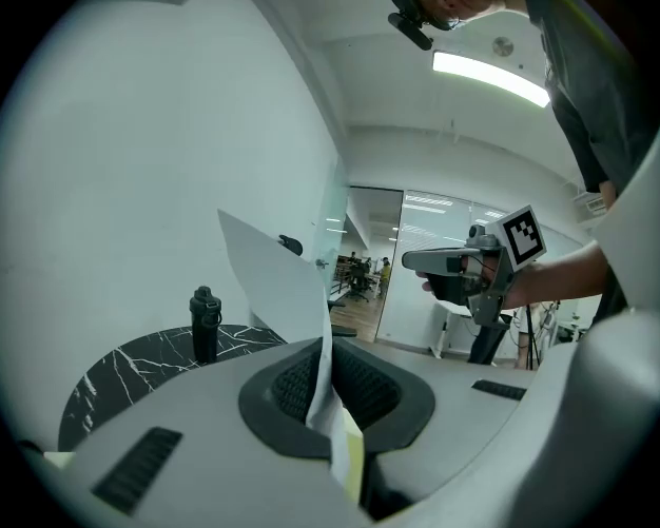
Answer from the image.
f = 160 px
(1) Depth of the point at (372, 163) from the viewer? Give it in m.
Solution: 2.45
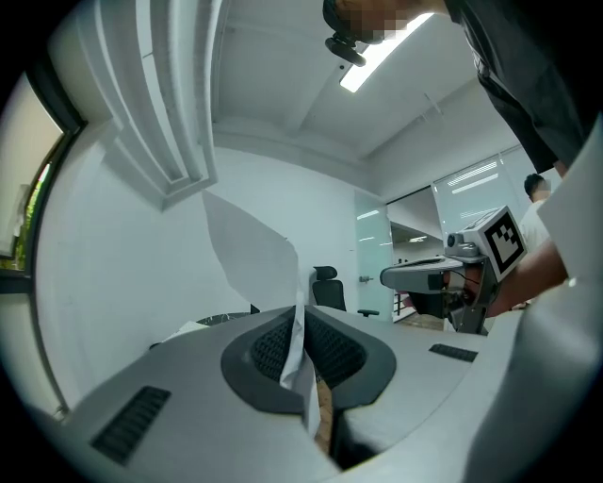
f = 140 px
(2) Depth of the point at (407, 191) from the viewer? Give it in m.
Solution: 2.10
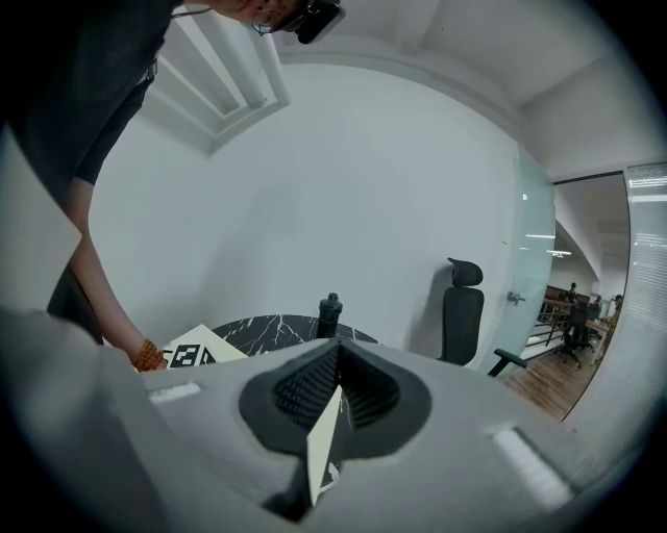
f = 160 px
(3) Depth of the point at (412, 177) from the viewer? Give it in m.
Solution: 0.89
